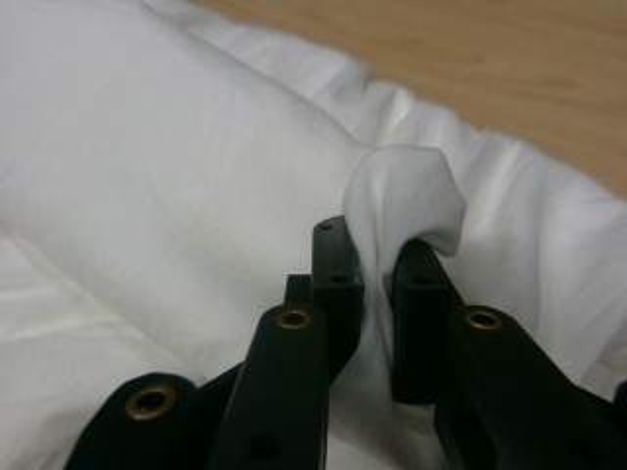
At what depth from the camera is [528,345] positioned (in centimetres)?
6.3

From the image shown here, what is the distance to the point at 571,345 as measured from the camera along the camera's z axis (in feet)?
0.32

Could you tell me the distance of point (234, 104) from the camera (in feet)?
0.47

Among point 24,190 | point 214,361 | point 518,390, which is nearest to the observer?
point 518,390

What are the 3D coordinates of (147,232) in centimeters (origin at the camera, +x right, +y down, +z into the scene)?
(-5.1, -0.1, 13.3)

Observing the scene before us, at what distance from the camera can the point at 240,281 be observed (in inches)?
4.69

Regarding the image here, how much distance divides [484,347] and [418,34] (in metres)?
0.25

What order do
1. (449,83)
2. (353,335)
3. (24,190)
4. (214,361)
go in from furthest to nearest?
(449,83) > (24,190) > (214,361) > (353,335)

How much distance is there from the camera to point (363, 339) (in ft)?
0.28

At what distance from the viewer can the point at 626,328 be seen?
0.317 ft

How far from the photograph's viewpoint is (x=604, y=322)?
0.318ft

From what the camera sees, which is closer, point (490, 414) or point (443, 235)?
point (490, 414)

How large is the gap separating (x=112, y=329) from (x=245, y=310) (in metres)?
0.08

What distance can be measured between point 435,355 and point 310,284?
26mm

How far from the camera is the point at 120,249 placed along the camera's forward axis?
0.431 ft

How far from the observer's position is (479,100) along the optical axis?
0.707ft

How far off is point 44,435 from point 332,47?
0.805ft

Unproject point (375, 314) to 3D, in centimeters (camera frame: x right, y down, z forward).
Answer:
(1.2, 1.6, 8.6)

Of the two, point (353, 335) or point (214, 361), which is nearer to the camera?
point (353, 335)

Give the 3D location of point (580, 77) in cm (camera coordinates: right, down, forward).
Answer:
(13.8, -8.1, 21.5)

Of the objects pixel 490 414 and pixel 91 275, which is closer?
pixel 490 414

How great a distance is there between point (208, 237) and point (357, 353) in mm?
63

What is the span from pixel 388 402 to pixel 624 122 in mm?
189
